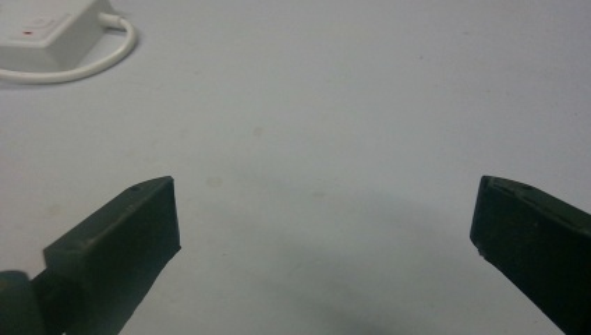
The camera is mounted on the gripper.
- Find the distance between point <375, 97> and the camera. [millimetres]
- 207 millimetres.
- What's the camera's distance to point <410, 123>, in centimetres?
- 19.0 centimetres.
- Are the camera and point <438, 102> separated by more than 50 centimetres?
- No.
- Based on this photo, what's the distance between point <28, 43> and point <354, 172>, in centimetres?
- 25.4 centimetres.
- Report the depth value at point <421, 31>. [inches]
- 10.1 inches.
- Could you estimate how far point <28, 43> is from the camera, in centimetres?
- 22.3 centimetres.
